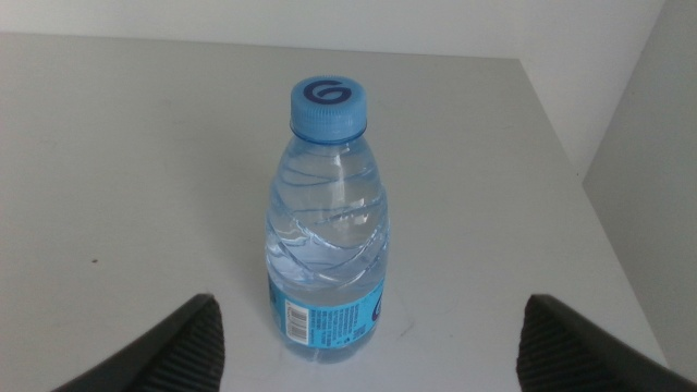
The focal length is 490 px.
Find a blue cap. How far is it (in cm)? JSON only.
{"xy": [328, 97], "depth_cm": 20.1}
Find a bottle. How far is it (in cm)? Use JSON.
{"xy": [328, 222], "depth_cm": 21.9}
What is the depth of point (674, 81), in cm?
54.4
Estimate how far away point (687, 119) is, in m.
0.522
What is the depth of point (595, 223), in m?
0.399
